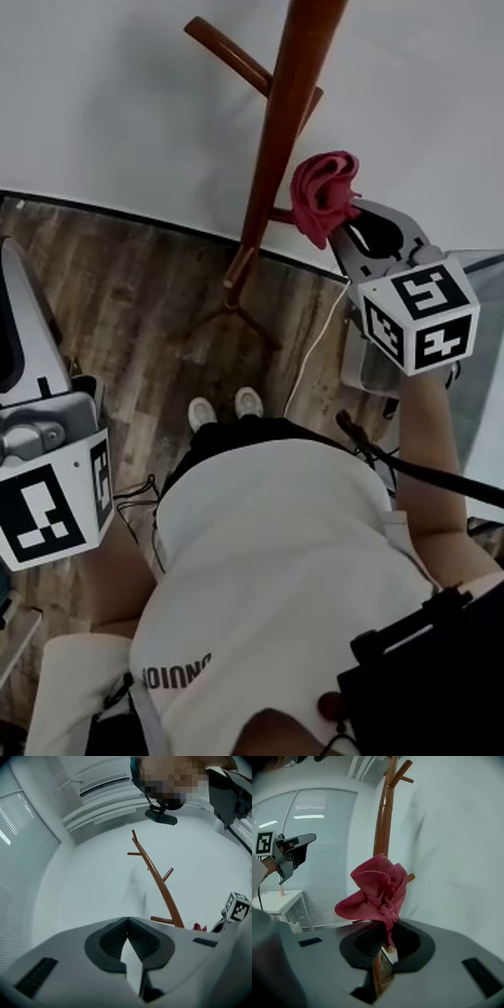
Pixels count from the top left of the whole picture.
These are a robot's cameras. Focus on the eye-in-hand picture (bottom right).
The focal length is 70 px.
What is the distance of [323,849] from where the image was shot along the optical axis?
827 mm

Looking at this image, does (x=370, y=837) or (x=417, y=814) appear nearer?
(x=417, y=814)

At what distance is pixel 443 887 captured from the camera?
0.209 metres

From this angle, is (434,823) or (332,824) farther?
(332,824)

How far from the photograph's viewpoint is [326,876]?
0.922m

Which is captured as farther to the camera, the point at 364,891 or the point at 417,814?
the point at 417,814

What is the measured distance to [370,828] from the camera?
2.757 ft

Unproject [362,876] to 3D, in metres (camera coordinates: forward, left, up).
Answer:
(0.101, 0.022, 0.007)

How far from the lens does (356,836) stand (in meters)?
0.917

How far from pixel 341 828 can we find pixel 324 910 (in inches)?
47.04

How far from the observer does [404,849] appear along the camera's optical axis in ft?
1.249

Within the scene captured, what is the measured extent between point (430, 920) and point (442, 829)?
0.381 m

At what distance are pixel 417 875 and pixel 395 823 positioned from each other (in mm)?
392

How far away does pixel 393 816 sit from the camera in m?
0.433

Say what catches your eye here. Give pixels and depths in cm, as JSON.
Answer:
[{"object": "pole", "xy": [383, 820], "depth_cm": 13.1}]

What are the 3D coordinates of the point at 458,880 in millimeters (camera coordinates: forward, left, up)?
(159, -255, 5)

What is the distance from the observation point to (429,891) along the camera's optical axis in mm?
262

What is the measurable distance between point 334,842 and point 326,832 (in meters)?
0.175
